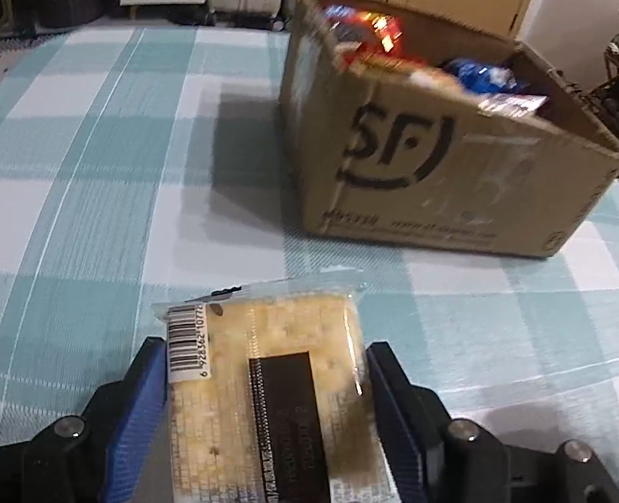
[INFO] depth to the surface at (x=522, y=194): 22 centimetres
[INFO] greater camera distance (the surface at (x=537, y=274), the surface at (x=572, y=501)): The surface at (x=537, y=274)
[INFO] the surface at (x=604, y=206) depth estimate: 36 centimetres
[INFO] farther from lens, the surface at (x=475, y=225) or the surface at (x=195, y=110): The surface at (x=195, y=110)
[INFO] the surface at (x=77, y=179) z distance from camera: 24 centimetres
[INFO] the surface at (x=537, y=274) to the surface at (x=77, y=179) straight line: 33 centimetres
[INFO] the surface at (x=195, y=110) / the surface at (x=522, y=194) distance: 25 centimetres
